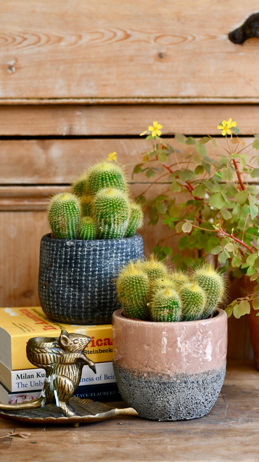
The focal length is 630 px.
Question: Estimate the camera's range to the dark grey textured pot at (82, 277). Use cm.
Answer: 67.9 cm

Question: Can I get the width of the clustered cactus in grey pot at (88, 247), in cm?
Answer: 10.7 cm

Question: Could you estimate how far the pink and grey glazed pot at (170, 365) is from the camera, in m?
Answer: 0.605 m

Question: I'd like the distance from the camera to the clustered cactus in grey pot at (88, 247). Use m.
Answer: 0.678 m

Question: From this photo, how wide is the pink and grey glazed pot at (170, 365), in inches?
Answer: 4.2 in

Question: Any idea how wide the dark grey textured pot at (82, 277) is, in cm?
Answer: 11.4 cm

